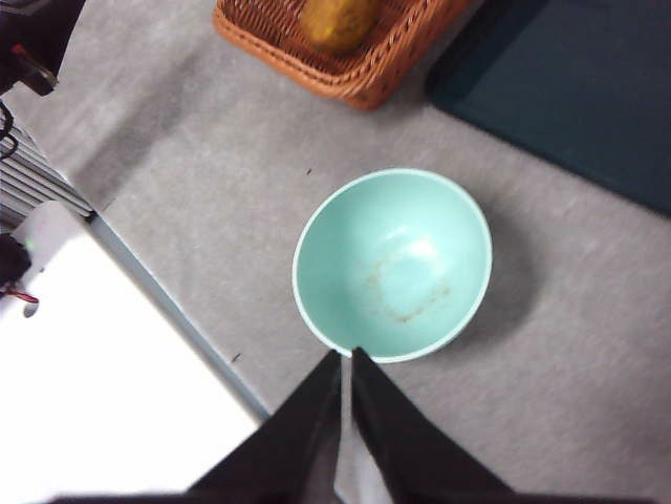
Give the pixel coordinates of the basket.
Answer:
(362, 64)

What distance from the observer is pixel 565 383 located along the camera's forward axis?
10.63 inches

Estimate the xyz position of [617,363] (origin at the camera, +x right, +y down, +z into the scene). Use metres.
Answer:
(0.152, 0.063, 0.265)

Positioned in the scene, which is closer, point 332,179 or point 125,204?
point 332,179

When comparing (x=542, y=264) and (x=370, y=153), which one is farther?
(x=370, y=153)

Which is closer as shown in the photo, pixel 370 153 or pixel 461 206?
pixel 461 206

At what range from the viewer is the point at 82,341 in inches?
15.92

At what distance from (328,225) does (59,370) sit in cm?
27.2

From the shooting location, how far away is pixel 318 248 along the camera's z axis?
315 millimetres

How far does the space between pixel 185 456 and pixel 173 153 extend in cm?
27.2

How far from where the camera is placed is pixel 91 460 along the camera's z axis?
1.173 ft

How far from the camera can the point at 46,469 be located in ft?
1.207

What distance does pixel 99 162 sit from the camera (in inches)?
19.26

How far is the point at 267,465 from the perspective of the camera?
2.85 inches

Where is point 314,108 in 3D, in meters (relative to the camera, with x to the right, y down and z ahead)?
(-0.026, -0.125, 0.416)

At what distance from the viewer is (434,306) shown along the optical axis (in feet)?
1.023

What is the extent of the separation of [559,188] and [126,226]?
367 millimetres

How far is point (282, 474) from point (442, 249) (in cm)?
26.7
